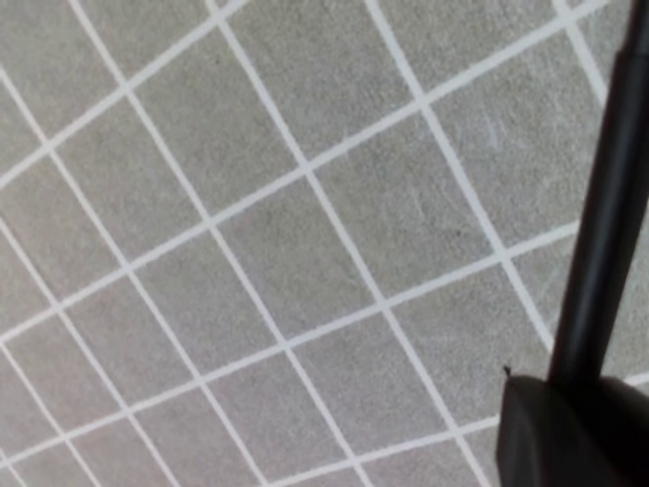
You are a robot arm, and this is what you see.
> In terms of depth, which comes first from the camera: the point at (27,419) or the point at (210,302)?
I'd say the point at (210,302).
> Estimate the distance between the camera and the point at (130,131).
Roughly 20.5 cm.
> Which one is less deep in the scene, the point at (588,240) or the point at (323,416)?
The point at (588,240), I think.
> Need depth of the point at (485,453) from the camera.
20.1 cm.
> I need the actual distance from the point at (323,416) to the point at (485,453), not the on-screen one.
~5.5 cm
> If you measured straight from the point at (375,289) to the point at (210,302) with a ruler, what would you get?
Just about 6.0 cm.
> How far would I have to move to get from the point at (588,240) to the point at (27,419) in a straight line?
Around 25.3 cm.
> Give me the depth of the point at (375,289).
I'd say 19.4 cm.
